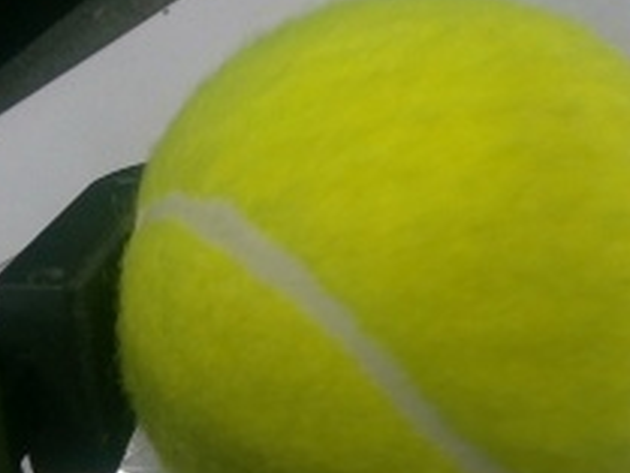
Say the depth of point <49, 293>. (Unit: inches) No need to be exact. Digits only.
3
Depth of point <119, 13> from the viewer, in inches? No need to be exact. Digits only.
51
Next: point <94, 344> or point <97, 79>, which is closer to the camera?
point <94, 344>
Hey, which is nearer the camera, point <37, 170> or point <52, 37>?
point <37, 170>
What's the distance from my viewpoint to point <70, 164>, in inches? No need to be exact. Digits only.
9
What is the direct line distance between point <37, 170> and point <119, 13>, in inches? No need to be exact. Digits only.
46
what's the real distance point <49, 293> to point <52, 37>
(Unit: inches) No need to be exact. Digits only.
55
